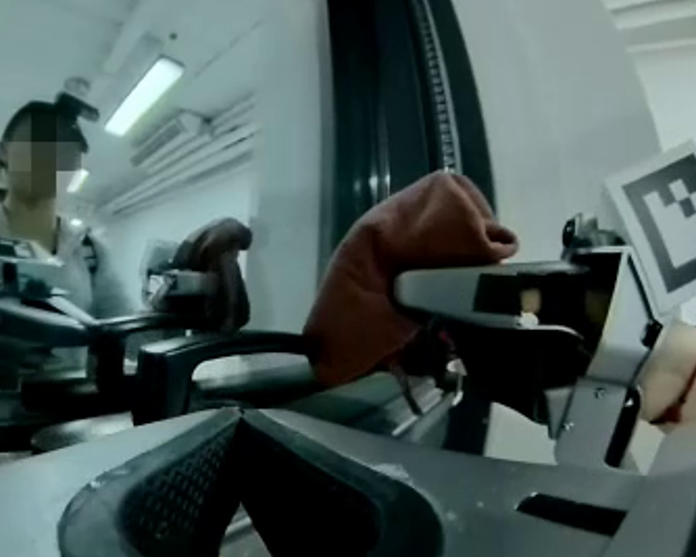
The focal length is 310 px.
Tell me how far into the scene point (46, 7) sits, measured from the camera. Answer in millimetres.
919 millimetres.

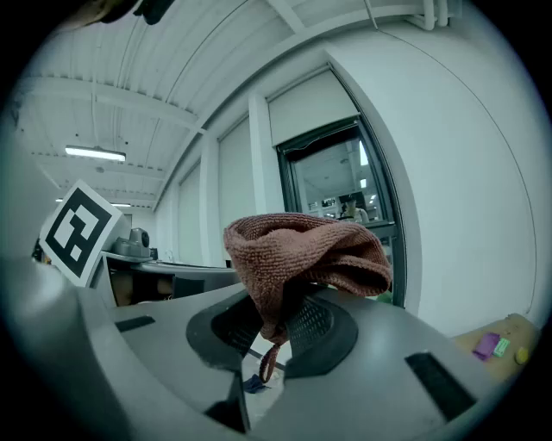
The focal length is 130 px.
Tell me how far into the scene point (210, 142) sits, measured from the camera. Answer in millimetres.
1554 millimetres.

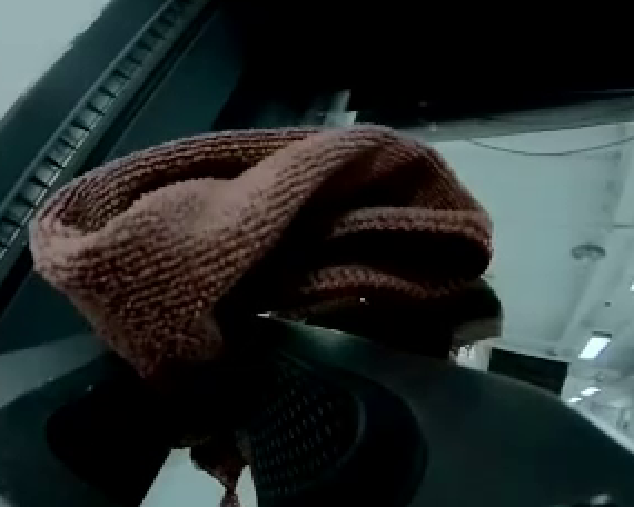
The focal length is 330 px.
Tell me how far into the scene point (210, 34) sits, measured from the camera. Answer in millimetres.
214 millimetres.

